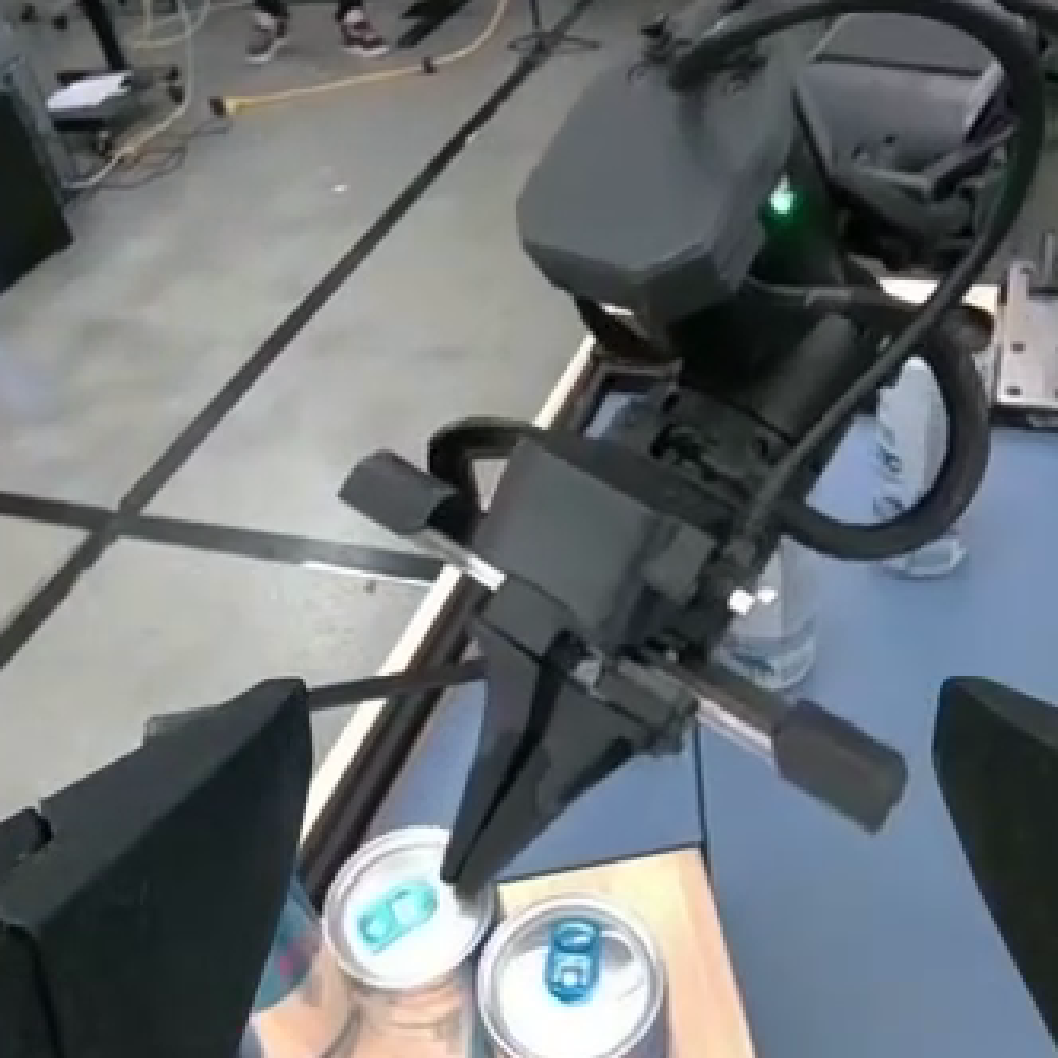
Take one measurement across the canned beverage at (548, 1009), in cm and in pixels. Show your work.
Actual size ≈ 5.0 cm
Edge pixels: (482, 1016), (663, 997)
Size in the image = √((663 - 482)² + (1016 - 997)²) = 182 px
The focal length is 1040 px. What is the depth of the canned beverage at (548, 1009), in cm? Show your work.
Distance from the camera = focal length · actual size / size in the image = 1040 · 5.0 / 182 = 28.6 cm
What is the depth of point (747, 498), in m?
0.284
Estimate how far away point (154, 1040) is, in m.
0.073
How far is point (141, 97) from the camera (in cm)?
398.4
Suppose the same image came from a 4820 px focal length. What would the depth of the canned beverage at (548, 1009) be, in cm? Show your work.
Distance from the camera = focal length · actual size / size in the image = 4820 · 5.0 / 182 = 132.4 cm
